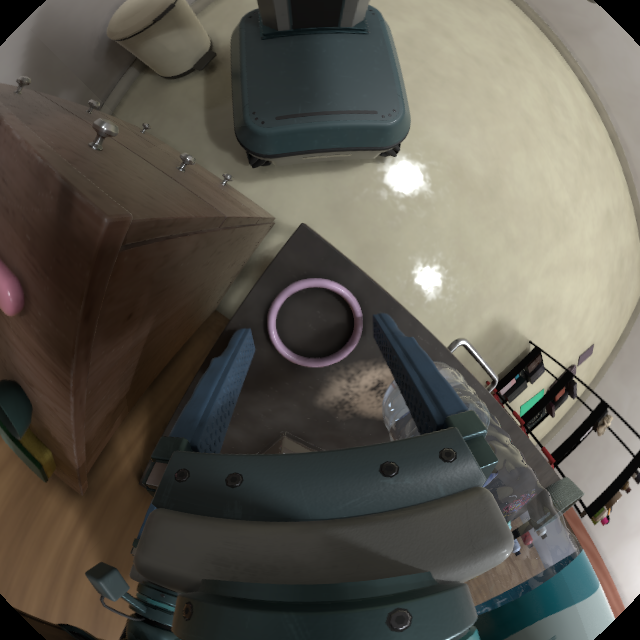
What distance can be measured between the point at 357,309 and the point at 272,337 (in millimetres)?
63

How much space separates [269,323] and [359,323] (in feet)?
0.205

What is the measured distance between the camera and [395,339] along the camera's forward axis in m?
0.128

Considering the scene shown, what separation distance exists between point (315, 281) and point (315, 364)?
0.063 meters

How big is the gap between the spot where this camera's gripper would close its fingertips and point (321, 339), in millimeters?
22

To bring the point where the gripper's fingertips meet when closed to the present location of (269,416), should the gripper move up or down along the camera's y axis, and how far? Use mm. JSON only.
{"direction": "down", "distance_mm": 79}

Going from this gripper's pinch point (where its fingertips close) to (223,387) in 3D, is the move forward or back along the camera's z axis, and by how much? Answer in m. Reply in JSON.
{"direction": "back", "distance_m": 0.061}

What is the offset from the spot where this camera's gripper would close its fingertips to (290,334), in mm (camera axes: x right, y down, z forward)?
(-17, 2, 17)

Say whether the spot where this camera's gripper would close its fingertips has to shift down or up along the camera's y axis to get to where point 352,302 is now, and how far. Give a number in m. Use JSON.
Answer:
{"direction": "up", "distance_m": 0.020}

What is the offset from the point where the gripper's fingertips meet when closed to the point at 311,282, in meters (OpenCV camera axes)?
(-0.001, -0.033, -0.005)

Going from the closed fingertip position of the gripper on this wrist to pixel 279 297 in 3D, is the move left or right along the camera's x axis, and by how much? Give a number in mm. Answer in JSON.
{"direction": "left", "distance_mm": 22}

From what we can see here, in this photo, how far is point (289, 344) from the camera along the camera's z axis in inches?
7.42

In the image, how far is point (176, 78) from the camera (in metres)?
0.532

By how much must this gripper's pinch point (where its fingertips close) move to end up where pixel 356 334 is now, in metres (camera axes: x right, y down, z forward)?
(0.031, 0.002, 0.011)

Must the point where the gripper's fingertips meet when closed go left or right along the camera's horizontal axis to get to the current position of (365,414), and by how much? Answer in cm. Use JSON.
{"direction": "right", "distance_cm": 4.7}

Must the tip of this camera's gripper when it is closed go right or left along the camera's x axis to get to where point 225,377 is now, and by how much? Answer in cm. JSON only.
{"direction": "left", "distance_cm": 4.0}

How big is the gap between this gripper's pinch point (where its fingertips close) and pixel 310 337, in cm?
1.9

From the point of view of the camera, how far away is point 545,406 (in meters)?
0.754

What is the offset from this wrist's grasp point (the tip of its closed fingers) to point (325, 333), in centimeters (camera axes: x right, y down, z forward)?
(0.9, 0.2, 1.8)

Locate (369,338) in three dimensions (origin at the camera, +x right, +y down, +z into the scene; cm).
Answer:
(3.7, 1.4, 18.9)
